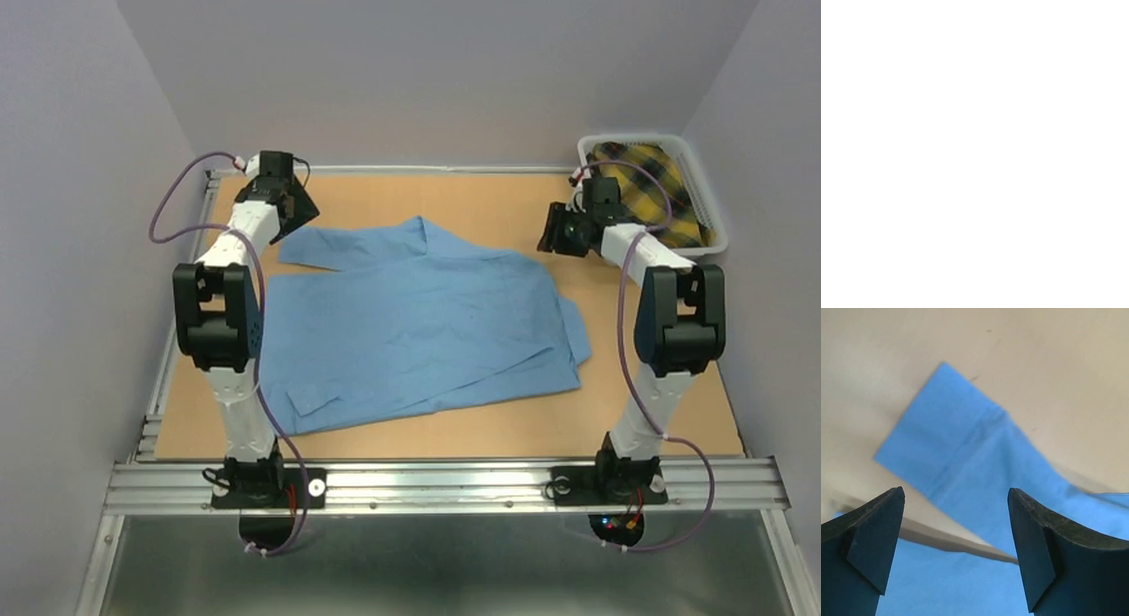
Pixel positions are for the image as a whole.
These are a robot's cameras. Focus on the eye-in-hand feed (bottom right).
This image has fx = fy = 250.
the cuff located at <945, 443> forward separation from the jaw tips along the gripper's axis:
7cm
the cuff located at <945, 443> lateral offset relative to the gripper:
1cm to the left
